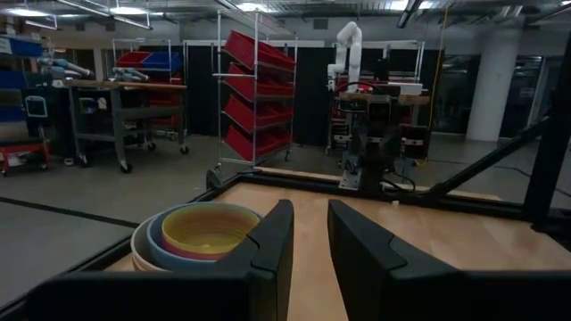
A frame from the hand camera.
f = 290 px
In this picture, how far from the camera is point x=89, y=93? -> About 3415 millimetres.
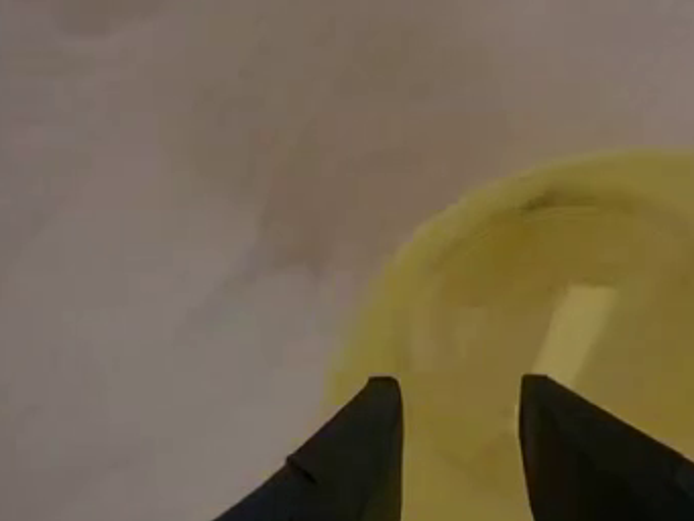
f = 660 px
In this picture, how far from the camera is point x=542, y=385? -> About 98 millimetres.
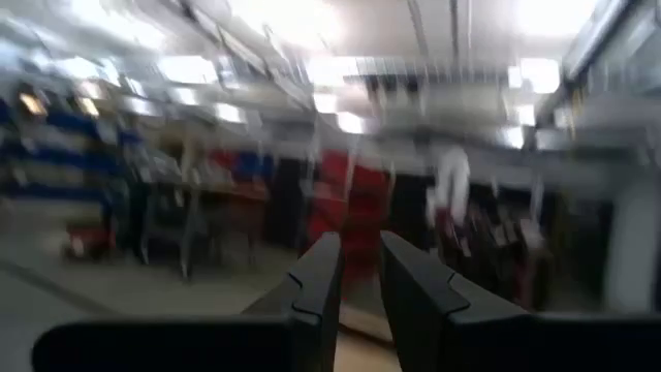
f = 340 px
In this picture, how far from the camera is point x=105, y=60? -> About 3905 millimetres.
